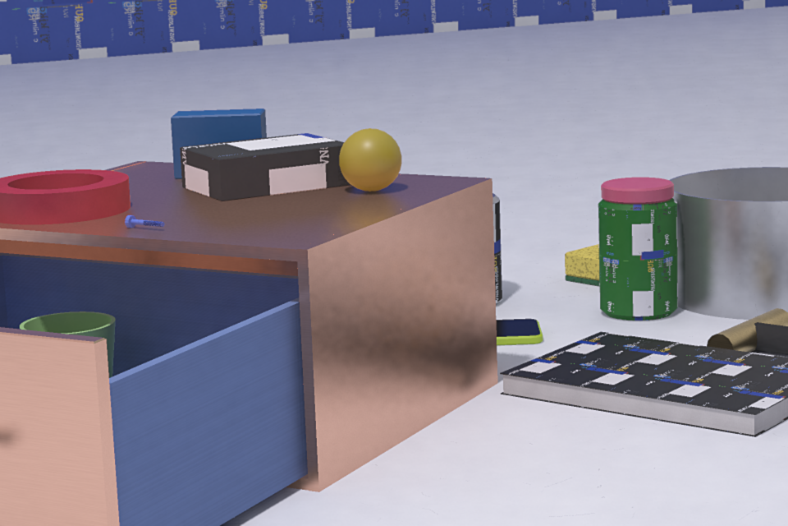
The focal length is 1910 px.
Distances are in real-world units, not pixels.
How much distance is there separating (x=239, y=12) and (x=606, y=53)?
0.97 m

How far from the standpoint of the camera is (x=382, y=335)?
144.4cm

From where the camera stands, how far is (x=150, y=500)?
121.2 cm

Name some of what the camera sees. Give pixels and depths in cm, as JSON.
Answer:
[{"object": "box", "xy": [262, 166], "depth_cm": 155.2}, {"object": "bolt", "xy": [133, 221], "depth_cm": 143.9}]

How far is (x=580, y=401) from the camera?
1.56 m

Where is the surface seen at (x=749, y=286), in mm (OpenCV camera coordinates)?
(338, 22, 1813)

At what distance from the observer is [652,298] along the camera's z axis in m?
1.82

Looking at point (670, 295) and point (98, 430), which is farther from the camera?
point (670, 295)

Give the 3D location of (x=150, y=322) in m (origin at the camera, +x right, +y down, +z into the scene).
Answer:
(-0.193, 0.047, 1.510)

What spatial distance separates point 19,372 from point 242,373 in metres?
0.18

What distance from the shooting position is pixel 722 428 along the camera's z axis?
1.48m

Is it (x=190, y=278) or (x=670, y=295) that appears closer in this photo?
(x=190, y=278)

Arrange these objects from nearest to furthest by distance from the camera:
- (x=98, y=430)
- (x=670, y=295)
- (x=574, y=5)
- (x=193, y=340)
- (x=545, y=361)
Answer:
1. (x=98, y=430)
2. (x=193, y=340)
3. (x=545, y=361)
4. (x=670, y=295)
5. (x=574, y=5)

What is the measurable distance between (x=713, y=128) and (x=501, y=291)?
1223 mm

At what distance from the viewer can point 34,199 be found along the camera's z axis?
146.7 centimetres

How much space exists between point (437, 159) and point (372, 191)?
1294mm

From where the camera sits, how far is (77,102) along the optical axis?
3.72 m

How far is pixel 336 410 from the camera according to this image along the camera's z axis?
1.39m
